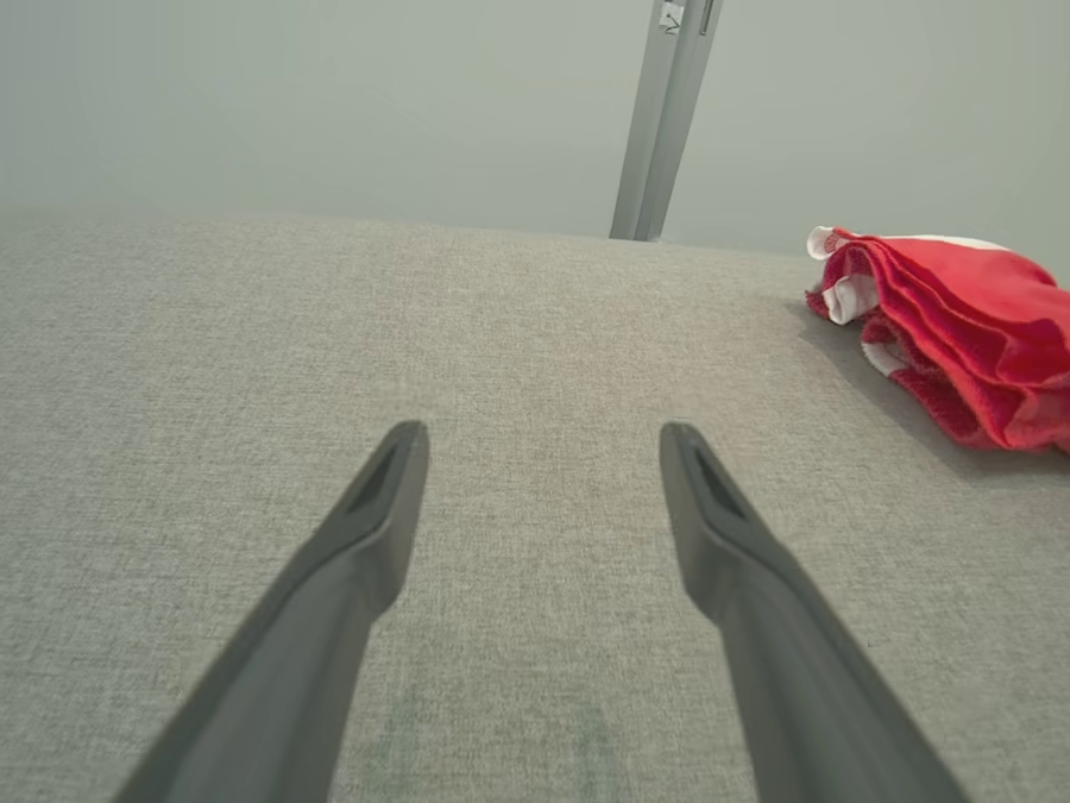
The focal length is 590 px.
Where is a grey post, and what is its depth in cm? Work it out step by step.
Location: (662, 119)
Edge pixels: (632, 112), (691, 124)
Size in the image = √((691 - 632)² + (124 - 112)²) = 60 px
Actual size ≈ 6.6 cm
Distance from the camera = focal length · actual size / size in the image = 590 · 6.6 / 60 = 64.9 cm
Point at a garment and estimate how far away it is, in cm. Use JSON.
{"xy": [1033, 357], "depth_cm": 20.9}
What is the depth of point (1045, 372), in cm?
20.6
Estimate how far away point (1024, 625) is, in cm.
18.0
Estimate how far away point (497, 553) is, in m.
0.18
